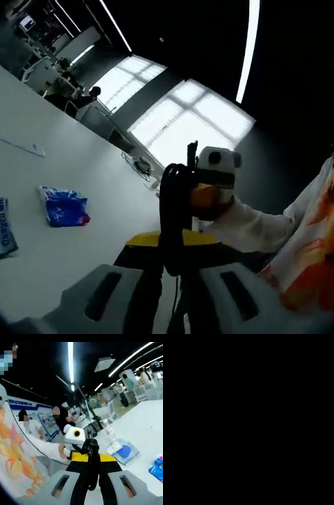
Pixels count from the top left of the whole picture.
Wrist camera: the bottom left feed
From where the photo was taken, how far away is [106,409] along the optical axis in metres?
2.23

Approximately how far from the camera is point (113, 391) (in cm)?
405.5

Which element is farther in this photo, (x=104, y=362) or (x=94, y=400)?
(x=94, y=400)

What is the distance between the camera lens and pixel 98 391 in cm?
487.8

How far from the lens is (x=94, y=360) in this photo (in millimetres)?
2195

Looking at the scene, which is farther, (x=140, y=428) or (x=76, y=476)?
(x=140, y=428)

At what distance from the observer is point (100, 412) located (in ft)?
8.06

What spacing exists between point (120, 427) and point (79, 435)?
20.20 inches

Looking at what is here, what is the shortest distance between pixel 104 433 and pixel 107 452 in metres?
0.31

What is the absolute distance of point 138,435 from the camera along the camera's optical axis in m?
0.36

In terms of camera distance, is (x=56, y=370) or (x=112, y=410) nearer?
(x=112, y=410)

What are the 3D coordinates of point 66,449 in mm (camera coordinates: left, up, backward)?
(49, -80, -210)

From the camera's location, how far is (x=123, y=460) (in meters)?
0.29

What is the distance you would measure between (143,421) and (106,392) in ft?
14.92

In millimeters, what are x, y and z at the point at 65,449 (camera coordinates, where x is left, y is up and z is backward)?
(52, -81, -210)

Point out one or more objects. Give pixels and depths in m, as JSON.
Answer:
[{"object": "small bottle", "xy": [110, 433], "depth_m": 0.485}]

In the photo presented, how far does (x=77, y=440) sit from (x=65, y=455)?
9.5cm

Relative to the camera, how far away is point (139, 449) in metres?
0.27
